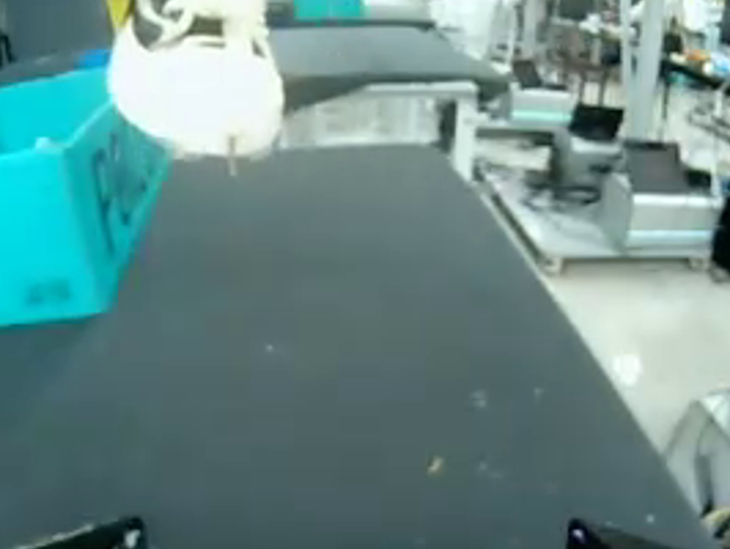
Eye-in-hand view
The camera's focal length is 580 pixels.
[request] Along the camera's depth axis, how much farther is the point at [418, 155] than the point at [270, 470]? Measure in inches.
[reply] About 19.9 in further away.
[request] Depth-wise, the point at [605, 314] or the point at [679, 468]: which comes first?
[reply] Pretty sure it's the point at [679, 468].
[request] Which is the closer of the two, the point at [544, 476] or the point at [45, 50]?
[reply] Going with the point at [544, 476].
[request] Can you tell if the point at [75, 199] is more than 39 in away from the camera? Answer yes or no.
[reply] no
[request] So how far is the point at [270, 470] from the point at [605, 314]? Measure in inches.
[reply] Looks like 64.6 in.
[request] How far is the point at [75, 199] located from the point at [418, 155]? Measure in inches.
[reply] Somewhere around 20.9 in.
